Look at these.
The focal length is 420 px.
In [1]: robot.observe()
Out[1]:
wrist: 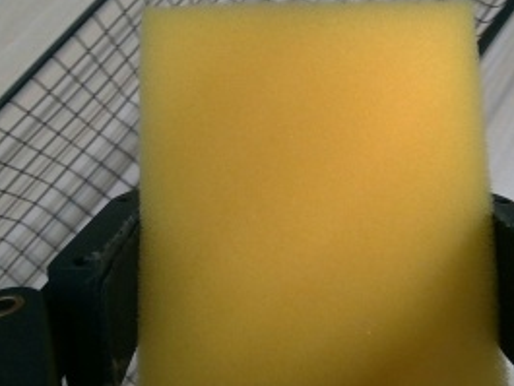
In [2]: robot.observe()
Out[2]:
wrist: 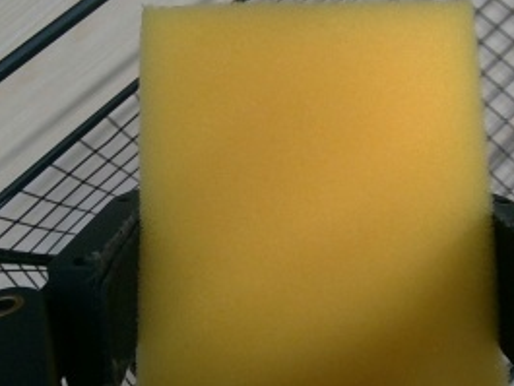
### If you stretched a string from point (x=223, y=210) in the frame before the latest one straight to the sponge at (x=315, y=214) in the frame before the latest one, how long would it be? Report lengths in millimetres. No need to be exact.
17 mm

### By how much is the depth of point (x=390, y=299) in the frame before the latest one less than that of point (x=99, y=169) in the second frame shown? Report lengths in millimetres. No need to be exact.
141 mm

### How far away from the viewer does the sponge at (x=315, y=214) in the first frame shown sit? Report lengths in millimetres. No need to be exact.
77 mm

